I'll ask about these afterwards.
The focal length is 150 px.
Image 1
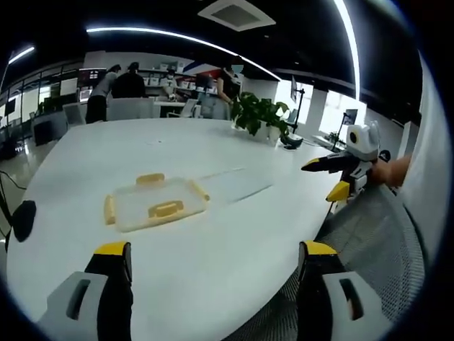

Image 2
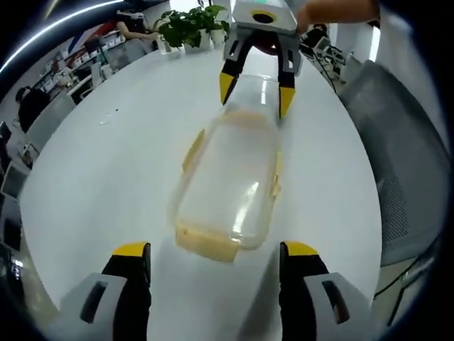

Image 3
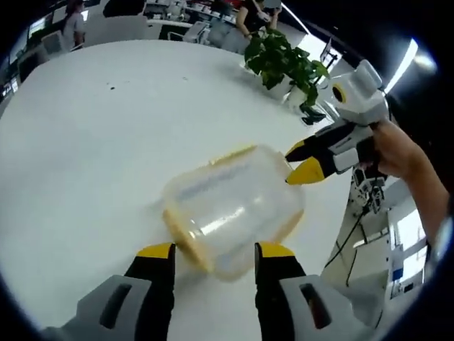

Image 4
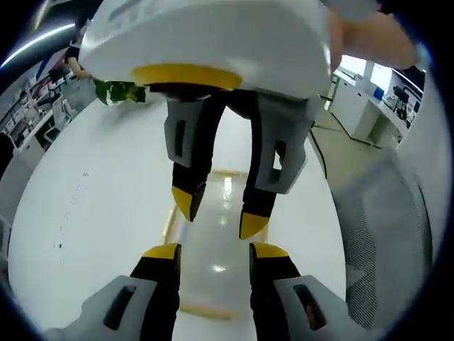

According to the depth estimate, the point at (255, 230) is 11.9 cm from the camera.
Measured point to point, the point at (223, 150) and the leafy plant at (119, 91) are 46.5 cm apart.
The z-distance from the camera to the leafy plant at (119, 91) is 40.3 cm.
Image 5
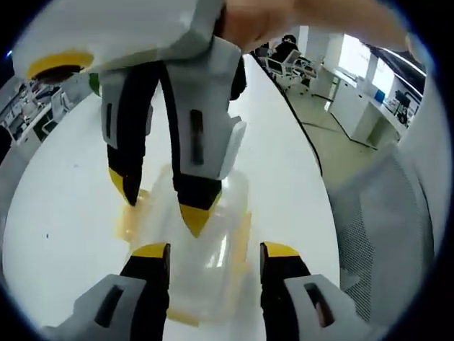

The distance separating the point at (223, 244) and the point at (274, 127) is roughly 31.1 cm.
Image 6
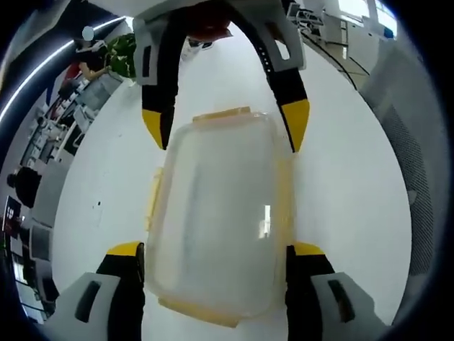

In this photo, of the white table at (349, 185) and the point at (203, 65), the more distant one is the point at (203, 65).
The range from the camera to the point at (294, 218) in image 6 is 15.0 cm.
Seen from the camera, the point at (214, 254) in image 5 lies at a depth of 18.8 cm.
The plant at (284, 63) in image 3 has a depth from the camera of 43.4 cm.
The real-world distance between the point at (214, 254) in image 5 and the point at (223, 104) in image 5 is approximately 19.1 cm.
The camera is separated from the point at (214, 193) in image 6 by 16.4 cm.
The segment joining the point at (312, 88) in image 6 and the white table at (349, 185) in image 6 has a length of 20.0 cm.
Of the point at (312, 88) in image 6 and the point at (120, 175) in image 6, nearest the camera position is the point at (312, 88) in image 6.
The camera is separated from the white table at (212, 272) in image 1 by 16.6 cm.
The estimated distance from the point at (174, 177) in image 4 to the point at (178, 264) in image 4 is 7.0 cm.
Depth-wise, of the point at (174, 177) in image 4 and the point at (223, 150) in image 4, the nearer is the point at (174, 177) in image 4.
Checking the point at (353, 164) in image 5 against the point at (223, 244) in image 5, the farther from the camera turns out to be the point at (353, 164) in image 5.
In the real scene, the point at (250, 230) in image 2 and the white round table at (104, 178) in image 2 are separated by 23.9 cm, point to point.
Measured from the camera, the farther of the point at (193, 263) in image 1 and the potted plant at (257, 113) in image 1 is the potted plant at (257, 113) in image 1.
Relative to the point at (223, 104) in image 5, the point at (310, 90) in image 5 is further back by 257.1 cm.
